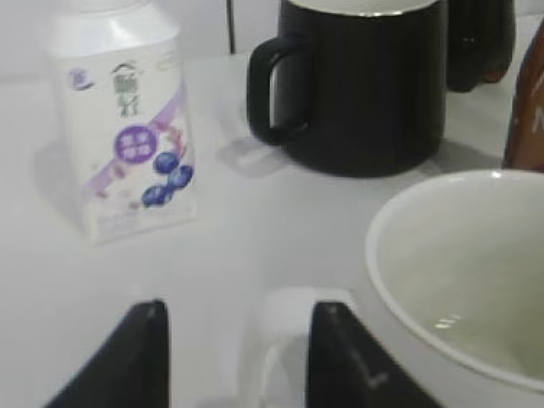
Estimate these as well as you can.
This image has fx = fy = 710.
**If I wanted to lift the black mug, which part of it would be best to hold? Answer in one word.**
Handle

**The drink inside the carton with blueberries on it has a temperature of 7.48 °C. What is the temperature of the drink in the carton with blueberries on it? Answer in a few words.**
7.48 °C

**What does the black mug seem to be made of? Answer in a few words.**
Glazed ceramic, by the look

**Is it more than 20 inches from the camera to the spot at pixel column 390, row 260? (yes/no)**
no

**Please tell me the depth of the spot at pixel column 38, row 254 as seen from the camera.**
12.5 inches

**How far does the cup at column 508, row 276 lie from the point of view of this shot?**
8.7 inches

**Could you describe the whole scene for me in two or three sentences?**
A white carton with blueberries pictured on it stands on a pale surface near a black mug. A wide white cup is partly in view on the right, with part of a brown object behind it. Two dark gripper fingers reach in from the bottom edge.

